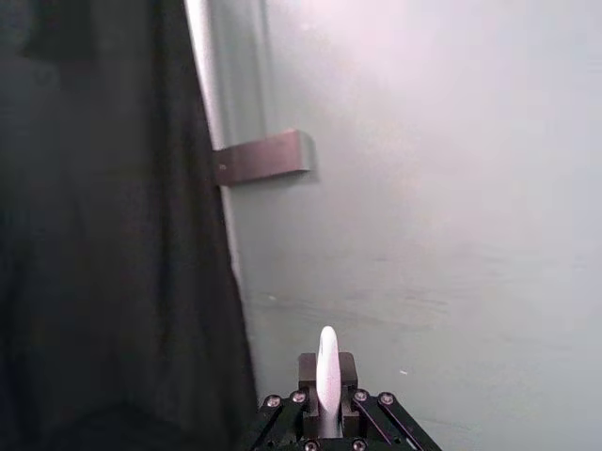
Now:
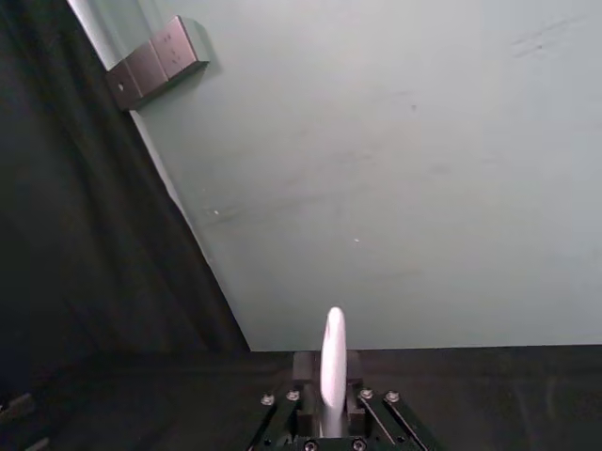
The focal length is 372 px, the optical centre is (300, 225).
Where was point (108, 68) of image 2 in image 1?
[216, 148]
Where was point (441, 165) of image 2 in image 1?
[509, 333]
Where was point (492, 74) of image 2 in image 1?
[581, 270]
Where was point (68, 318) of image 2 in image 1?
[110, 363]
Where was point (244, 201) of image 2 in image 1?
[303, 298]
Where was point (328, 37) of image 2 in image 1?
[428, 187]
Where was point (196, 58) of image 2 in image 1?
[300, 167]
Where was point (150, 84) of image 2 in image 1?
[251, 173]
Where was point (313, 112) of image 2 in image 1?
[395, 244]
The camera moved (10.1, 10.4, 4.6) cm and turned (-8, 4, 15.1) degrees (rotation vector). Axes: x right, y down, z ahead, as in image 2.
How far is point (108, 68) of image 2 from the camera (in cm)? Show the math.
Same point in image 1: (216, 148)
Lens distortion: small
With the camera's turn undone = (216, 148) rotated by (8, -4, -15.1) degrees = (160, 120)
Disparity in x = 160 - 108 = 52 px
Pixels from centre = 160 - 300 = -140 px
Depth = (focal length * move right - pixels from centre * move ahead) / disparity = (372 * 10.1 - (-140) * 4.6) / 52 = (3757.2 - (-644)) / 52 = 4401.2 / 52 = 84.6 cm
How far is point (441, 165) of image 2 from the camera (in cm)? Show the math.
Same point in image 1: (509, 333)
Lens distortion: small
With the camera's turn undone = (509, 333) rotated by (8, -4, -15.1) degrees = (486, 225)
Disparity in y = 225 - 165 = 60 px
Pixels from centre = 225 - 225 = 0 px
Depth = (focal length * move down - pixels from centre * move ahead) / disparity = (372 * 10.4 - 0 * 4.6) / 60 = (3868.8 - 0) / 60 = 3868.8 / 60 = 64.5 cm
